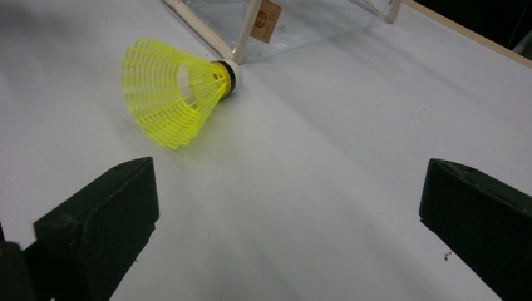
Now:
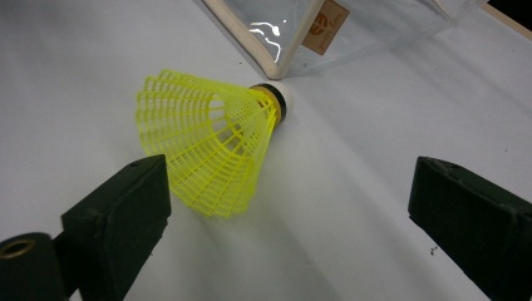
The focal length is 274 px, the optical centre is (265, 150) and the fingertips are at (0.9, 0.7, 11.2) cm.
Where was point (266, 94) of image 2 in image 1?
[222, 69]
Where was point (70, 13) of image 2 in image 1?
[73, 27]
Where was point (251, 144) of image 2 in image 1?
[207, 105]
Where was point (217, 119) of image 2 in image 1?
[184, 88]
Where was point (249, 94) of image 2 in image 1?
[206, 68]
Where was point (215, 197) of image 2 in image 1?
[181, 138]
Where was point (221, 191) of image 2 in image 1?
[186, 133]
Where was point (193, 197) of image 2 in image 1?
[166, 140]
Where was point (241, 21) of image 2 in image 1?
[206, 25]
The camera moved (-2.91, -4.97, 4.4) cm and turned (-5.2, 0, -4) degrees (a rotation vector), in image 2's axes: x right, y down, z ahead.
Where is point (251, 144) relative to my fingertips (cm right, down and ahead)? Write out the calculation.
Match in image 1: (207, 105)
Lens distortion: small
Corrected for the turn = (207, 105) rotated by (5.2, 0, 4) degrees = (210, 75)
Parallax in y = 75 − 144 = -69 px
Pixels from centre = 75 − 150 = -75 px
Depth = (focal length × move down − pixels from centre × move ahead) ÷ parallax = (274 × (-4.97) − (-75) × 4.4) ÷ (-69) = (-1361.78 − (-330)) ÷ (-69) = -1031.78 ÷ (-69) = 15.0 cm
Right of the camera = (x − centre x) × depth ÷ focal length = (251 − 265) × 15.0 ÷ 274 = -0.8 cm
Down from the camera = (y − centre y) × depth ÷ focal length = (144 − 150) × 15.0 ÷ 274 = -0.3 cm
Offset = (right, down, depth) − fingertips = (-0.8, -0.3, 15.0) − (0.9, 0.7, 11.2) = (-1.7, -1.0, 3.8) cm
Between the fingers? no
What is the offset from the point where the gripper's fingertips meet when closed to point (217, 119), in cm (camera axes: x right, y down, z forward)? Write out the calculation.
Match in image 1: (184, 88)
Lens distortion: small
Corrected for the turn = (184, 88) rotated by (5.2, 0, 4) degrees = (187, 56)
Parallax in y = 56 − 119 = -63 px
Pixels from centre = 56 − 150 = -94 px
Depth = (focal length × move down − pixels from centre × move ahead) ÷ parallax = (274 × (-4.97) − (-94) × 4.4) ÷ (-63) = (-1361.78 − (-413.6)) ÷ (-63) = -948.18 ÷ (-63) = 15.1 cm
Right of the camera = (x − centre x) × depth ÷ focal length = (217 − 265) × 15.1 ÷ 274 = -2.6 cm
Down from the camera = (y − centre y) × depth ÷ focal length = (119 − 150) × 15.1 ÷ 274 = -1.7 cm
Offset = (right, down, depth) − fingertips = (-2.6, -1.7, 15.1) − (0.9, 0.7, 11.2) = (-3.5, -2.4, 3.9) cm
Between the fingers? no
